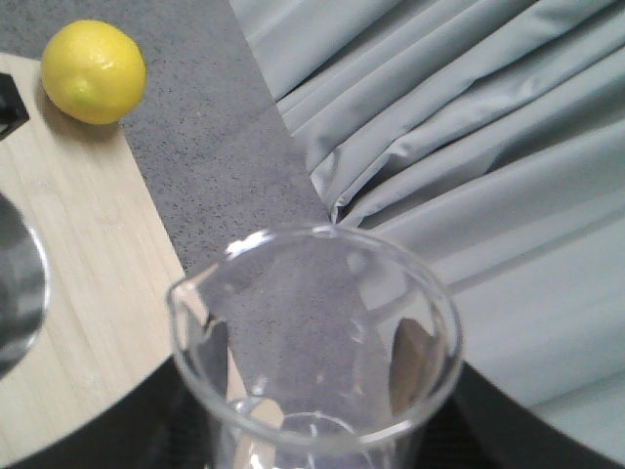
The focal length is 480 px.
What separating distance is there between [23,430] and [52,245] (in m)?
0.109

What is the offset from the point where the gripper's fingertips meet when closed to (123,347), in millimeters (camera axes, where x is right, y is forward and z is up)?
(-122, 187, -46)

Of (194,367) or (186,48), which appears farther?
(186,48)

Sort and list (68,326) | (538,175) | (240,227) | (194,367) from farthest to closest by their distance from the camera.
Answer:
(538,175) → (240,227) → (68,326) → (194,367)

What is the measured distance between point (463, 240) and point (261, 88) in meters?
0.355

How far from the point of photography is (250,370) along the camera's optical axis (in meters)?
0.118

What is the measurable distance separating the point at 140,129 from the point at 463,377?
1.363 ft

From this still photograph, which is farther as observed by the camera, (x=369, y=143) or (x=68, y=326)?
(x=369, y=143)

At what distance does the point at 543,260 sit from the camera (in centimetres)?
60.6

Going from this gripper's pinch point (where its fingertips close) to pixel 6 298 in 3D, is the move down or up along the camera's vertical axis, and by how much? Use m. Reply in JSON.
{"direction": "up", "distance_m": 0.017}

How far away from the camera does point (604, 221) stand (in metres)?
0.574

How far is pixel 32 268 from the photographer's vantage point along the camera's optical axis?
0.317 ft

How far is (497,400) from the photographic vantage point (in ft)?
0.261

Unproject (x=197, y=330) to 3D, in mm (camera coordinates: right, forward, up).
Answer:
(-23, 93, -21)

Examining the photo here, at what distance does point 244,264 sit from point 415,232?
56.0cm

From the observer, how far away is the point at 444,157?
58.9 cm

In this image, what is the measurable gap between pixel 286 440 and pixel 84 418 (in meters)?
0.246

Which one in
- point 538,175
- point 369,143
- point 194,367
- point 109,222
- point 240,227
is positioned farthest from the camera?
point 369,143

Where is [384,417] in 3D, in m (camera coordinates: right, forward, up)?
(0.016, 0.116, -0.047)

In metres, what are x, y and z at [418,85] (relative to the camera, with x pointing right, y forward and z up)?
(0.133, 0.624, 0.180)

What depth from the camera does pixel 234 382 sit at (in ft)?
0.376

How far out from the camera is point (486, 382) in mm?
86

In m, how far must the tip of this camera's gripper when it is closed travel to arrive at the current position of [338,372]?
0.009

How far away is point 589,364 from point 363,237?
57.3 centimetres

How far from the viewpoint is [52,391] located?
25.8cm

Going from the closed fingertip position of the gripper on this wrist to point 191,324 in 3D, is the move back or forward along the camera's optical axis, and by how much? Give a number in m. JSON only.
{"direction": "back", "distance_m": 0.029}

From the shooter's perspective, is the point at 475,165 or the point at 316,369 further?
the point at 475,165
